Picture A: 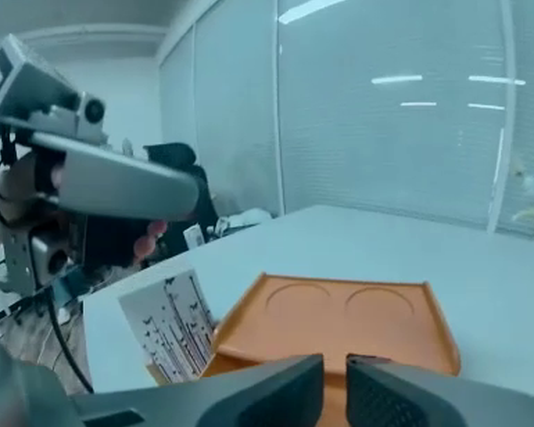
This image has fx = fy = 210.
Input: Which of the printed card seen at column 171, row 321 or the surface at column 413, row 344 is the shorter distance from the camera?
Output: The surface at column 413, row 344.
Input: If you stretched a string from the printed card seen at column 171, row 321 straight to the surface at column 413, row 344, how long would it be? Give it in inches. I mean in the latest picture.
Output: Roughly 10.6 inches.
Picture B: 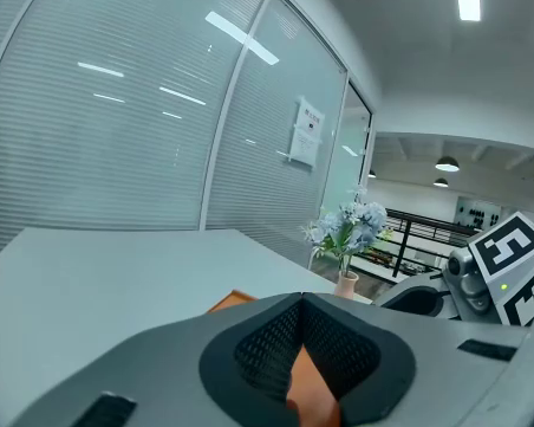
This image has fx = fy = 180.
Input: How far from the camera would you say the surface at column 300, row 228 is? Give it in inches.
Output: Roughly 60.5 inches.
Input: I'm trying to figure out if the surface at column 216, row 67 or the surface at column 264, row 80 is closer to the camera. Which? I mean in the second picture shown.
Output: The surface at column 216, row 67.
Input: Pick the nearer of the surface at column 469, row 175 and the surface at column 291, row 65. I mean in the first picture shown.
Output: The surface at column 469, row 175.
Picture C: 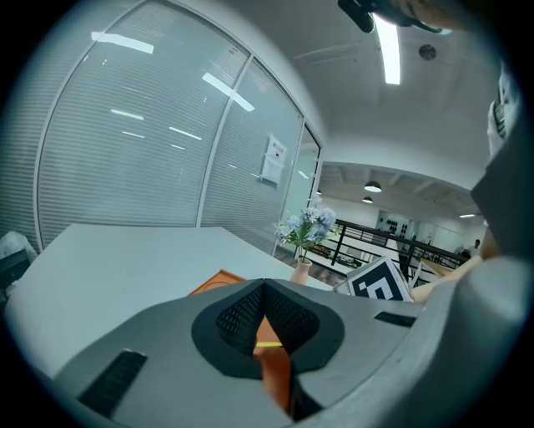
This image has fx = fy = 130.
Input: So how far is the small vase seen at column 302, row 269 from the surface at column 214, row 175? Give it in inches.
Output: Roughly 34.1 inches.
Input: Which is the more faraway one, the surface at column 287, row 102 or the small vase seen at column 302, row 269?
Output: The surface at column 287, row 102.
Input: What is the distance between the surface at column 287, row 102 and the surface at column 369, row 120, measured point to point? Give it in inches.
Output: Roughly 79.9 inches.
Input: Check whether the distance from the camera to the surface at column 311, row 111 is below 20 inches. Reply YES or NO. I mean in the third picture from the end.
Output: NO.
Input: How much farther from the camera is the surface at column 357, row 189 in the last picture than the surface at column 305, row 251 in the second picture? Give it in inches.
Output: 103.2 inches.
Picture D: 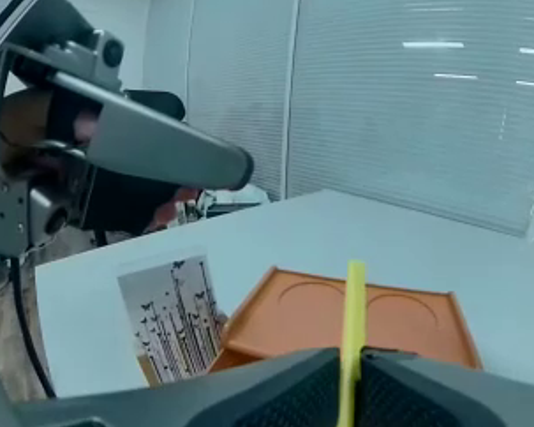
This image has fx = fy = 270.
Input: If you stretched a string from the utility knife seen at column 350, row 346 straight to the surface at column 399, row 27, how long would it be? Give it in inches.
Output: Roughly 43.4 inches.
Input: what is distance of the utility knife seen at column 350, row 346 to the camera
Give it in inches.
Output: Roughly 4.4 inches.
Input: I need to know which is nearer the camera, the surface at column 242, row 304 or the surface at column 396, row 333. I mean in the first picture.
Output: The surface at column 396, row 333.
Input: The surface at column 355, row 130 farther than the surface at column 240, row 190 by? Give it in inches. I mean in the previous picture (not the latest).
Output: Roughly 36.4 inches.
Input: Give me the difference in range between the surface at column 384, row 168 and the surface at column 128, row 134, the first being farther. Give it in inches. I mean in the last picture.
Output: Roughly 32.6 inches.
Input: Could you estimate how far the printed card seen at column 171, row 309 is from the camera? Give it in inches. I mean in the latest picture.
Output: Roughly 10.7 inches.
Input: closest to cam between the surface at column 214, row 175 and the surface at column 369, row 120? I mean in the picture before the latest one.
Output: The surface at column 214, row 175.
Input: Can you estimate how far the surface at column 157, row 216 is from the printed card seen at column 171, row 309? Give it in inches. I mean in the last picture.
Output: Roughly 5.5 inches.
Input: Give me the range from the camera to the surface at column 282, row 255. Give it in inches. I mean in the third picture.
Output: Roughly 95.4 inches.
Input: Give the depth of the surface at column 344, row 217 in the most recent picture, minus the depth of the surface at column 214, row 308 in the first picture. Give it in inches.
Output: 16.1 inches.
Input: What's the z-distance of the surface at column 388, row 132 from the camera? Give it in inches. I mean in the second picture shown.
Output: Roughly 80.0 inches.
